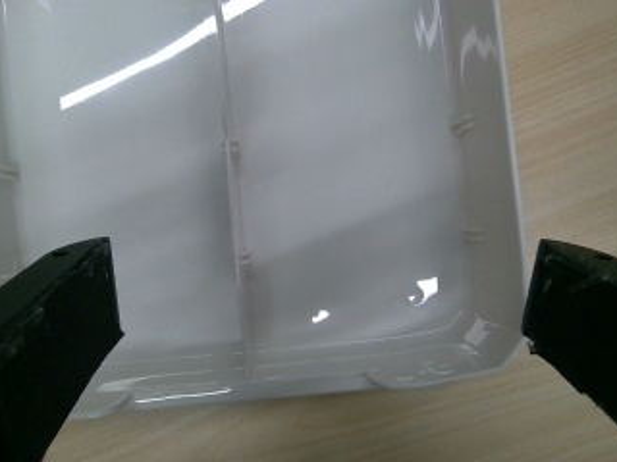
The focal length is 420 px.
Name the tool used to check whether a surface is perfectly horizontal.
A spirit level
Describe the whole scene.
A shiny, pale grey plastic tray with a thin divider sits on a light wood-grain surface. It looks empty, and light reflects off its base and sides. Two dark gripper fingers reach in from the left and right edges.
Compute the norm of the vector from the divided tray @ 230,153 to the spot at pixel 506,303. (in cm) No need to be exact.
The distance of the divided tray @ 230,153 from the spot at pixel 506,303 is about 11 cm.
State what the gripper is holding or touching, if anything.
The gripper doesn't appear to be holding anything; its dark fingers are apart.
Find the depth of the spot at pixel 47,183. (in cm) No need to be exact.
In this image, the depth of the spot at pixel 47,183 is roughly 15 cm.
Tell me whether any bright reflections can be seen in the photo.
Yes, bright reflections can be seen on the shiny plastic.
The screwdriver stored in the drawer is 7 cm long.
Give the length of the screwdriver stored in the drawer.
The screwdriver in the drawer is 7 cm long.
